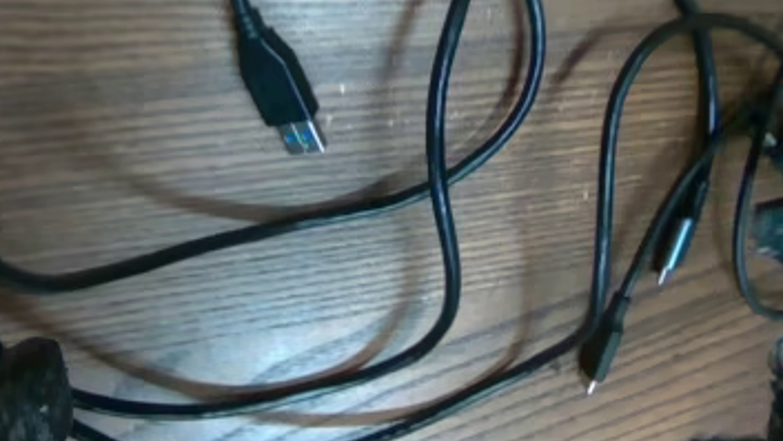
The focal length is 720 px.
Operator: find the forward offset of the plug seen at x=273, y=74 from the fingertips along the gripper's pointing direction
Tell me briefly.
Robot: Estimated 0.126 m.
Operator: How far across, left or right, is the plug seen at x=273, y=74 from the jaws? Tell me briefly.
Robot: 0.045 m left, more or less.
